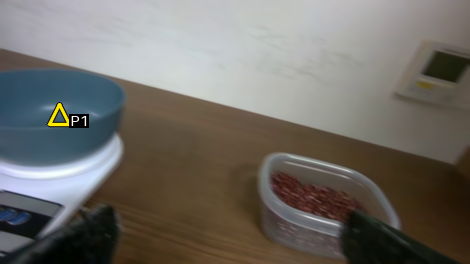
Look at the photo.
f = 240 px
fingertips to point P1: 14.3 inches.
